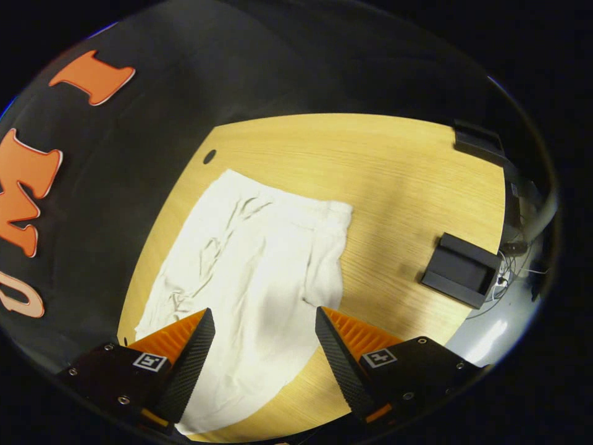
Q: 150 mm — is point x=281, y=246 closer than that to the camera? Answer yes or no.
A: No
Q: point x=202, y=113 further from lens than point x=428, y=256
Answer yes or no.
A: Yes
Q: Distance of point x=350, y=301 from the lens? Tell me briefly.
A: Depth: 183 mm.
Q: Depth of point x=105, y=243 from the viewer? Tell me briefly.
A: It's 400 mm away.
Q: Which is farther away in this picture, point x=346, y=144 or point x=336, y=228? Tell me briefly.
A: I think point x=346, y=144.
